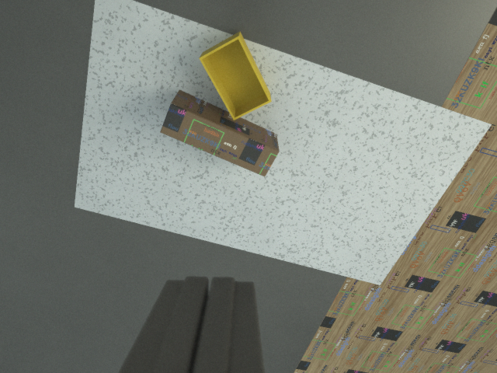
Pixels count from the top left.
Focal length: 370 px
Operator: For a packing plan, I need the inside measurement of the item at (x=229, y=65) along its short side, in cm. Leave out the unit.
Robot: 3.8
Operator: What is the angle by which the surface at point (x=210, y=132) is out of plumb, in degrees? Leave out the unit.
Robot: 90
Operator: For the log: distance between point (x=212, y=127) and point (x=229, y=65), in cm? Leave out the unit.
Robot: 6.8
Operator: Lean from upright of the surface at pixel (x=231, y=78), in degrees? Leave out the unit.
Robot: 90
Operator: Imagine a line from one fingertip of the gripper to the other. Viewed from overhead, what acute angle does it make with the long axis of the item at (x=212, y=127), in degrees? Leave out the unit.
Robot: 24
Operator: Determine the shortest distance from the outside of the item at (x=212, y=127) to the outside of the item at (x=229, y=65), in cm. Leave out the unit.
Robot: 0.4
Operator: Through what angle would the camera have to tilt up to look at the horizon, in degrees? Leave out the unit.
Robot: 60
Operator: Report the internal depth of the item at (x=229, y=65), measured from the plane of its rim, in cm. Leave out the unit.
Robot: 2.9
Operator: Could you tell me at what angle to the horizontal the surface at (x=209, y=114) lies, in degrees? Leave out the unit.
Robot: 90
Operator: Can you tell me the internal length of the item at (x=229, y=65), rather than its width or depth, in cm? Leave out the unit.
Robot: 6.4
